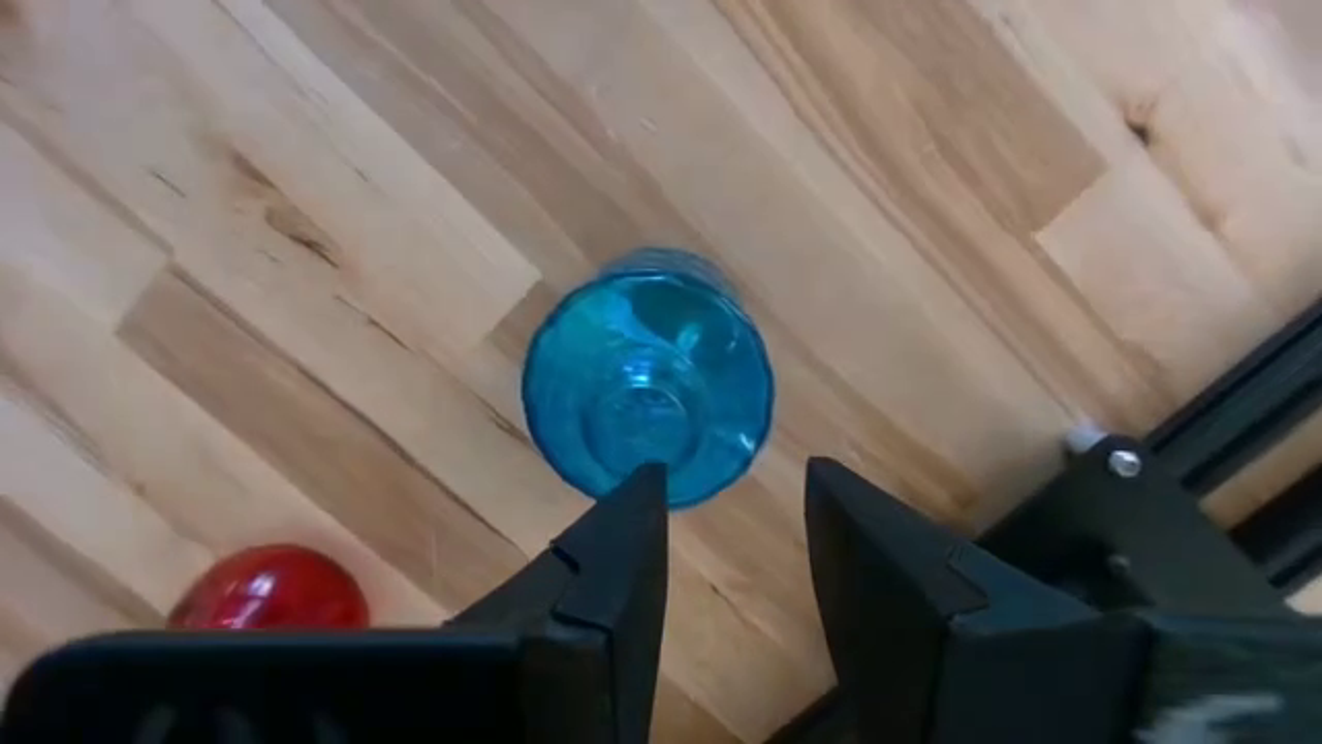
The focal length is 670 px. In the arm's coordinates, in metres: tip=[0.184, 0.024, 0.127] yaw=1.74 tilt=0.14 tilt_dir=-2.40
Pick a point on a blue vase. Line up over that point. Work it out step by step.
Blue vase: pixel (649, 389)
Where the gripper would land: (735, 410)
Gap right in the image ~ -0.018 m
Gap up in the image ~ 0.005 m
Image right, in the arm's axes = (cos(yaw), sin(yaw)) = (cos(1.74), sin(1.74)) = (-0.168, 0.986)
Image up, in the arm's axes = (-sin(yaw), cos(yaw)) = (-0.986, -0.168)
Move = gap right * image right + gap up * image up = -0.018 * (-0.168, 0.986) + 0.005 * (-0.986, -0.168) = (-0.002, -0.019) m
Target = tip + move = (0.184, 0.024) + (-0.002, -0.019) = (0.182, 0.005) m
Distance to move = sqrt((-0.002)**2 + (-0.019)**2) = 0.019 m
Lined up before moving (within 0.02 m)? 0.019 < 0.02, so yes
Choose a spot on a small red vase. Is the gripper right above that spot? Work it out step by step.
Small red vase: pixel (277, 587)
Where the gripper would land: (735, 410)
Gap right in the image ~ -0.165 m
Gap up in the image ~ -0.094 m
Image right, in the arm's axes = (cos(yaw), sin(yaw)) = (cos(1.74), sin(1.74)) = (-0.168, 0.986)
Image up, in the arm's axes = (-sin(yaw), cos(yaw)) = (-0.986, -0.168)
Move = gap right * image right + gap up * image up = -0.165 * (-0.168, 0.986) + (-0.094) * (-0.986, -0.168) = (0.120, -0.147) m
Target = tip + move = (0.184, 0.024) + (0.120, -0.147) = (0.304, -0.123) m
Distance to move = sqrt(0.120**2 + (-0.147)**2) = 0.190 m
Lined up (within 0.02 m)? 0.190 >= 0.02, so no
